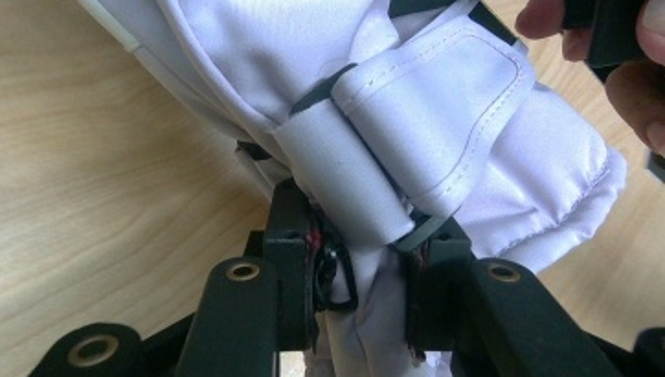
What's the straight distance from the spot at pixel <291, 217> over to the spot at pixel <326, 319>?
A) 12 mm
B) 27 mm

B

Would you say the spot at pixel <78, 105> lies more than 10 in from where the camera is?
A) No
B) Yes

A

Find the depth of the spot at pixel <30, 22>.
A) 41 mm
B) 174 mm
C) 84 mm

B

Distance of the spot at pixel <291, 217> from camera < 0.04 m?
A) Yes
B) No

B

